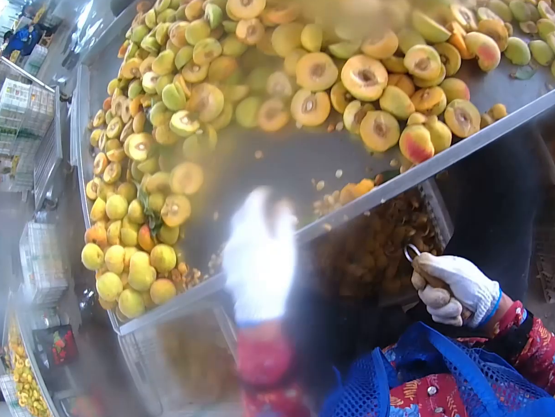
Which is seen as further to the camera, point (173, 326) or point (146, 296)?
point (173, 326)

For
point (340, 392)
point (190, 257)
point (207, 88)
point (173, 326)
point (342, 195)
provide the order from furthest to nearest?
point (173, 326), point (190, 257), point (207, 88), point (342, 195), point (340, 392)

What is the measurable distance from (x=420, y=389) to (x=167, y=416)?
0.846m

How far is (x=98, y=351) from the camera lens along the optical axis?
1402 mm

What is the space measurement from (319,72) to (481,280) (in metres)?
0.389

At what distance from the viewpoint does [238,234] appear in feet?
1.076

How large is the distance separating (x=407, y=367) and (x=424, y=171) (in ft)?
0.934

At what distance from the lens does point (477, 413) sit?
143mm

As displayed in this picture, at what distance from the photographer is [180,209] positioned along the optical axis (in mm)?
540

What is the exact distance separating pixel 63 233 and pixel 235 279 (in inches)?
83.27

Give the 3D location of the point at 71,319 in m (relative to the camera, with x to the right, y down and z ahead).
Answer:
(-1.576, 0.781, 1.572)

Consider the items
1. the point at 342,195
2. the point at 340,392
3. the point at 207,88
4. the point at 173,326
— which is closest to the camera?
the point at 340,392

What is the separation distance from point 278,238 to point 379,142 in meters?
0.225

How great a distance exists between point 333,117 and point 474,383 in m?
0.433

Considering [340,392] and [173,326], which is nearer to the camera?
[340,392]

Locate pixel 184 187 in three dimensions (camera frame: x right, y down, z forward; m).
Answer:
(-0.183, -0.044, 0.536)

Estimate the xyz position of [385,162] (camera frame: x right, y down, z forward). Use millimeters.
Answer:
(172, -77, 426)

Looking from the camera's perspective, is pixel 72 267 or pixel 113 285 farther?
pixel 72 267

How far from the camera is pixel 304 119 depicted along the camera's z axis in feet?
1.528

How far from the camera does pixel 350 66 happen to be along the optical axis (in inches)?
14.99

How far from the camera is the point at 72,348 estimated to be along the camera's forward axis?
4.862 ft

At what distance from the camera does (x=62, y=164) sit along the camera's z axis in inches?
62.83

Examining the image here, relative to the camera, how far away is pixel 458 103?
0.348 meters
